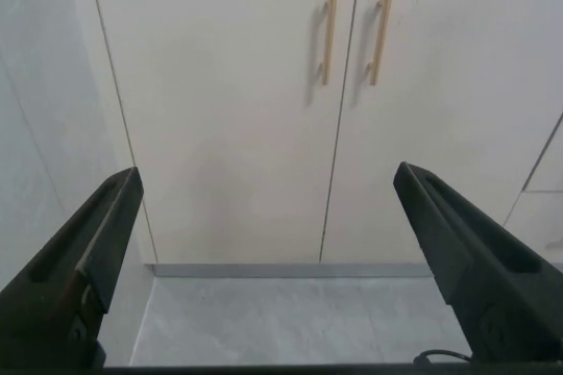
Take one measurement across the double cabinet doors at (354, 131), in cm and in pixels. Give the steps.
Actual span ≈ 79.5 cm
Edge pixels: (128, 131), (549, 131)
Span in the image = 549 − 128 = 421 px
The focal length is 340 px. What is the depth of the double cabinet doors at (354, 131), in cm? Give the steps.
Distance = focal length × actual span ÷ span in the image = 340 × 79.5 ÷ 421 = 64.2 cm
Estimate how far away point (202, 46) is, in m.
0.550
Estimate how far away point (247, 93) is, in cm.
59.4
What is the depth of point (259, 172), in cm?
68.5
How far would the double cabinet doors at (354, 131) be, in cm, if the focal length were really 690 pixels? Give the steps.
Distance = focal length × actual span ÷ span in the image = 690 × 79.5 ÷ 421 = 130.3 cm
